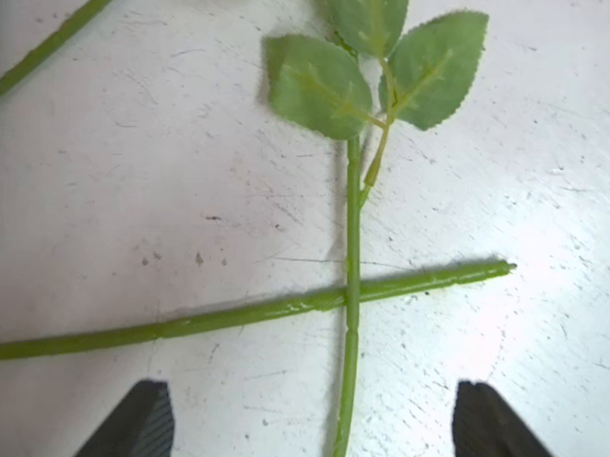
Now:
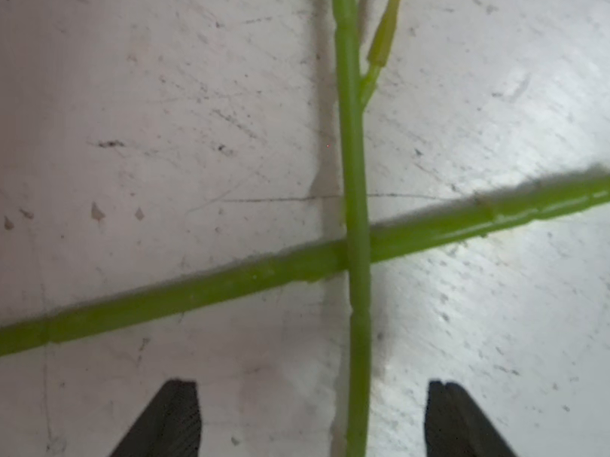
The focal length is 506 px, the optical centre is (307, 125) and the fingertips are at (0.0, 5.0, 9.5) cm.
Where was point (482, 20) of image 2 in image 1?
[427, 167]
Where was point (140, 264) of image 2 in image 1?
[220, 294]
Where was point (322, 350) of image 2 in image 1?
[325, 361]
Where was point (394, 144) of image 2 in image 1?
[377, 232]
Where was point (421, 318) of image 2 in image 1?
[388, 344]
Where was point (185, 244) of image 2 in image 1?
[249, 283]
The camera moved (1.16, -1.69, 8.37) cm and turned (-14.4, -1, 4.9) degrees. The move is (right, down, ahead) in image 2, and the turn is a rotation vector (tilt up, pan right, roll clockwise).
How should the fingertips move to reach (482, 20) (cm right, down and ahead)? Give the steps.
Same point in image 1: (427, 167)
Lens distortion: small
With the camera's turn undone = (427, 167) rotated by (14.4, 1, -4.9) degrees = (436, 28)
Parallax in x = 436 - 482 = -46 px
Pixels from centre = 436 - 307 = 129 px
Depth = (focal length * move right - pixels from centre * move ahead) / parallax = (506 * 1.16 - 129 * 8.37) / (-46) = (586.96 - 1079.73) / (-46) = -492.77 / (-46) = 10.7 cm
Right of the camera = (x - centre x) * depth / focal length = (482 - 307) * 10.7 / 506 = 3.7 cm
Down from the camera = (y - centre y) * depth / focal length = (20 - 125) * 10.7 / 506 = -2.2 cm
Offset = (right, down, depth) - fingertips = (3.7, -2.2, 10.7) - (0.0, 5.0, 9.5) = (3.7, -7.2, 1.2) cm
If I closed now, would that point be between the fingertips? no
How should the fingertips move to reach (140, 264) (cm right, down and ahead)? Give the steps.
Same point in image 1: (220, 294)
Lens distortion: small
With the camera's turn undone = (220, 294) rotated by (14.4, 1, -4.9) degrees = (242, 167)
Parallax in x = 242 - 140 = 102 px
Pixels from centre = 242 - 307 = -65 px
Depth = (focal length * move right - pixels from centre * move ahead) / parallax = (506 * 1.16 - (-65) * 8.37) / 102 = (586.96 - (-544.05)) / 102 = 1131.01 / 102 = 11.1 cm
Right of the camera: about -3.7 cm
Down from the camera: about 2.9 cm
Offset = (right, down, depth) - fingertips = (-3.7, 2.9, 11.1) - (0.0, 5.0, 9.5) = (-3.7, -2.1, 1.6) cm
If I closed now, would that point be between the fingertips? no
